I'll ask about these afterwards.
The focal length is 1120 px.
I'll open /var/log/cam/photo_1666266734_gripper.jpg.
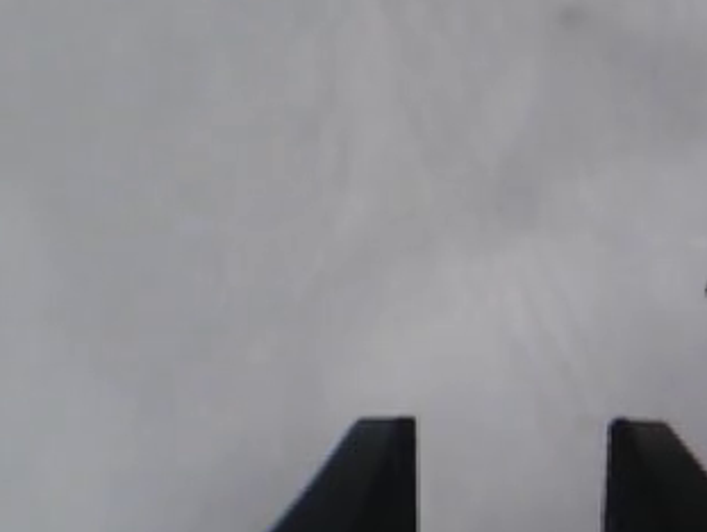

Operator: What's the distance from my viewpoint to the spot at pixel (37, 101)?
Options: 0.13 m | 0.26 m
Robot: 0.26 m
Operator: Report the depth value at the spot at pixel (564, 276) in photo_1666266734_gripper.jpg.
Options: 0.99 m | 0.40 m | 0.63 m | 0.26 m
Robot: 0.26 m
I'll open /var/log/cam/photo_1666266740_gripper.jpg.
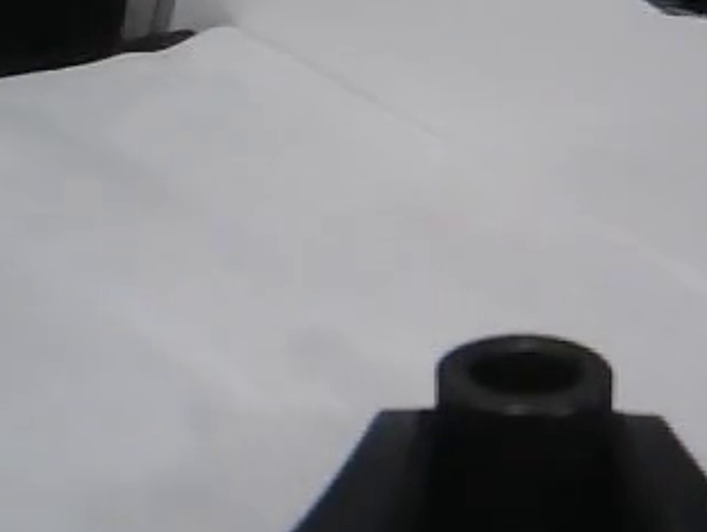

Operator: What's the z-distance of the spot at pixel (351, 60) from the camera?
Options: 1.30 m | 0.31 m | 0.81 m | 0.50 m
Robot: 0.81 m
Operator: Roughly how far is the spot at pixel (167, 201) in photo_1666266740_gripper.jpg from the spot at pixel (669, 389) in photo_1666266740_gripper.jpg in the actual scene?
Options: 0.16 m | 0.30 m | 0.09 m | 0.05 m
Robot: 0.30 m
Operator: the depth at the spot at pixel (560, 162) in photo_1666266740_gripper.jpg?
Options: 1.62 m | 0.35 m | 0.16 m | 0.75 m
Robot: 0.75 m
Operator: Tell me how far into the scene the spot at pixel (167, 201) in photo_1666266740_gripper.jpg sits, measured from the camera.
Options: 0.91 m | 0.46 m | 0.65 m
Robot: 0.65 m
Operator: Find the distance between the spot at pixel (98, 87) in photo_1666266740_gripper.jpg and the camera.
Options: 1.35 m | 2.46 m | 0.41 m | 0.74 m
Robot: 0.74 m
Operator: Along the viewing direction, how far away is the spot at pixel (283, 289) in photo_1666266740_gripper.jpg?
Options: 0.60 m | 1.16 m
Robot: 0.60 m
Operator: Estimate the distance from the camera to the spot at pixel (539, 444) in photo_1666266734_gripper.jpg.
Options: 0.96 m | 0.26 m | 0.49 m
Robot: 0.26 m
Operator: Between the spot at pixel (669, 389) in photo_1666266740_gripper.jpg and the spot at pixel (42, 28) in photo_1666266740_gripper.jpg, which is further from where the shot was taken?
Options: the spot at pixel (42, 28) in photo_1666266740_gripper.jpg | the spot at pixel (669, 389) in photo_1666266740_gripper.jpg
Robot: the spot at pixel (42, 28) in photo_1666266740_gripper.jpg
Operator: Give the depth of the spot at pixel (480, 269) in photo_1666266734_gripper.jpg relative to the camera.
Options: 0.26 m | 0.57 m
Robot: 0.26 m
